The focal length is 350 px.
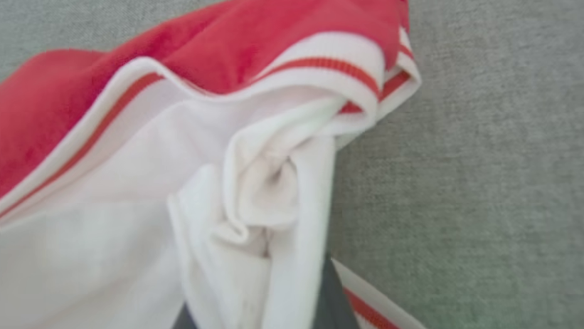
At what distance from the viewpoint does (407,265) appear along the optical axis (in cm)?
9.1

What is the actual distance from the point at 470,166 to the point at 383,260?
1.34 inches

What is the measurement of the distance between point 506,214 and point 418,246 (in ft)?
0.075

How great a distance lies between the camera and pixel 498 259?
88 mm

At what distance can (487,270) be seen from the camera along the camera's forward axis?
88 millimetres

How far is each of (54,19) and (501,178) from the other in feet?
0.607

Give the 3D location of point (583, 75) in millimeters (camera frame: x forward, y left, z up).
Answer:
(95, -80, 24)

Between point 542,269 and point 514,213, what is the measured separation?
14 millimetres

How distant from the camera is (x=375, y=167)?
0.098 m

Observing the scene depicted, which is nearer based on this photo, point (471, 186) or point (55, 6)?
point (471, 186)

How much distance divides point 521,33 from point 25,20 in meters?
0.205

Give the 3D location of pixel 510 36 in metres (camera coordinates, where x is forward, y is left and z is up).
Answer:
(0.102, -0.064, 0.038)

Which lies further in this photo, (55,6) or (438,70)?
(55,6)

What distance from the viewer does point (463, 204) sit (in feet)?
0.303

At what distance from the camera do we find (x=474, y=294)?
87 millimetres

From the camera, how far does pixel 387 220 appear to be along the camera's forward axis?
9.5 cm

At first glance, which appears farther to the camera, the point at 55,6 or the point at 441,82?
the point at 55,6

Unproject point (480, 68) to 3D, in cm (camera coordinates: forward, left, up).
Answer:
(10.1, -5.4, 2.8)

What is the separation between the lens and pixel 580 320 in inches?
3.26

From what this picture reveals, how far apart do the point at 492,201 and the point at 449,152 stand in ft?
0.052

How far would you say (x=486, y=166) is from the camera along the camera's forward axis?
0.094 metres
